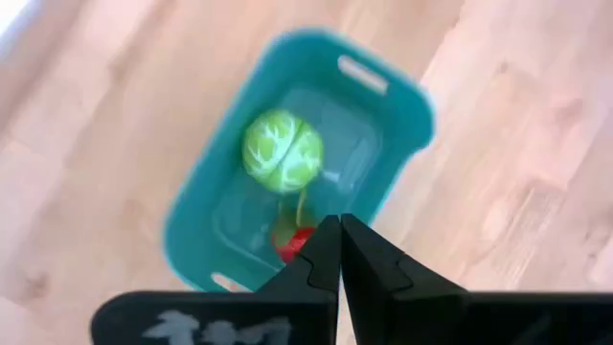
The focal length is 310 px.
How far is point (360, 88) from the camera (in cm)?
19.9
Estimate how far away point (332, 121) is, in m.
0.221
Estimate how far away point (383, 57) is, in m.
0.229
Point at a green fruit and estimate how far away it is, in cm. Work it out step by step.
Location: (282, 143)
Edge pixels: (249, 126), (315, 176)
Size in pixels = sqrt((315 - 249)^2 + (176 - 126)^2) = 83 px
Physical size ≈ 4.9 cm
Distance from the camera = focal length * physical size / size in pixels = 310 * 4.9 / 83 = 18.3 cm
